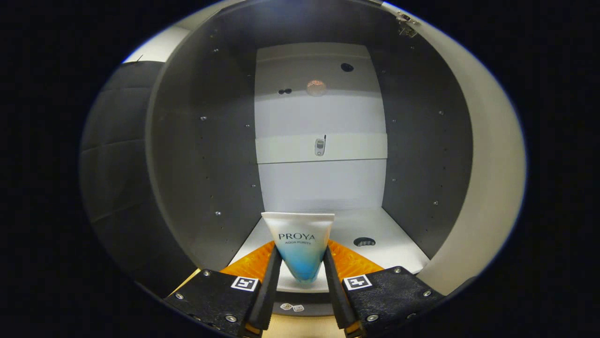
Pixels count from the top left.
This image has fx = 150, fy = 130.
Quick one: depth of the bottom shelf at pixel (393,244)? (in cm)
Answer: Maybe 22.6 cm.
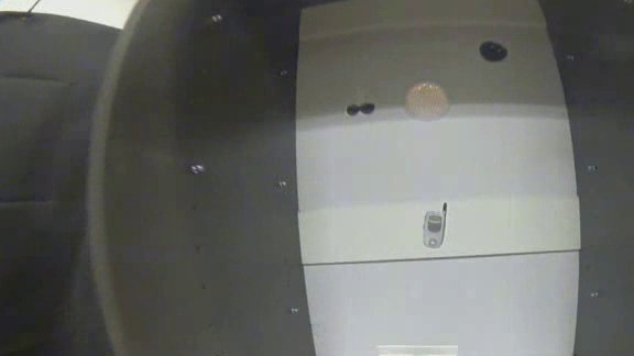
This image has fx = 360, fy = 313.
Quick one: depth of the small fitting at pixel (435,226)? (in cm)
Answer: Maybe 37.4 cm.
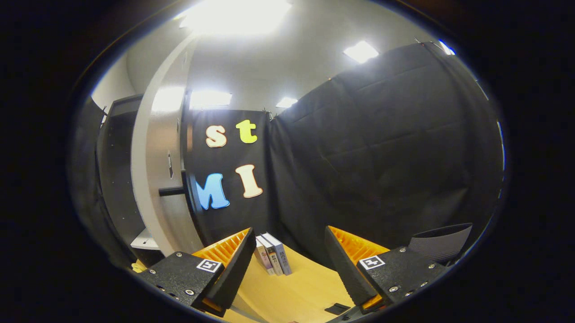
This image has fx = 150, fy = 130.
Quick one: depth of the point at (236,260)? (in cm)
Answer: Maybe 8.2 cm.
